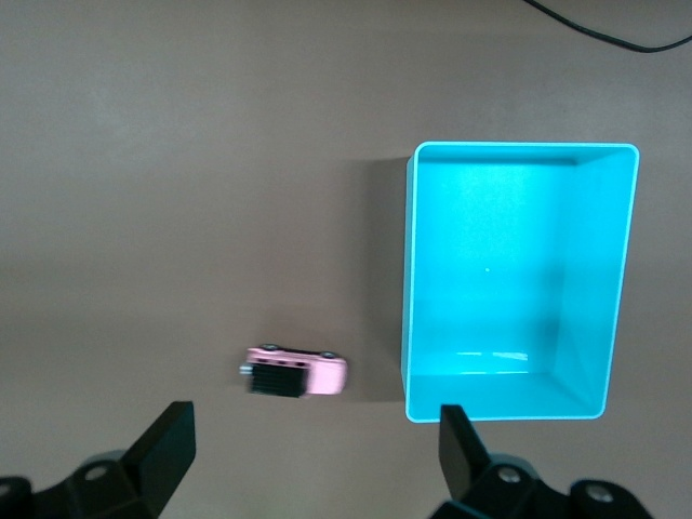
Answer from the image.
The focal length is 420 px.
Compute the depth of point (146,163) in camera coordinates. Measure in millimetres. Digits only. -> 519
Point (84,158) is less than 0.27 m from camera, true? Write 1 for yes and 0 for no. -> 0
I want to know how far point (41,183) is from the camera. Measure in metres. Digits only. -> 0.520
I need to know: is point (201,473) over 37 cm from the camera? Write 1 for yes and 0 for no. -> 1
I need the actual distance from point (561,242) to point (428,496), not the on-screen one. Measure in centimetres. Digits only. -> 41.9
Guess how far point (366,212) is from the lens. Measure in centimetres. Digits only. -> 53.9
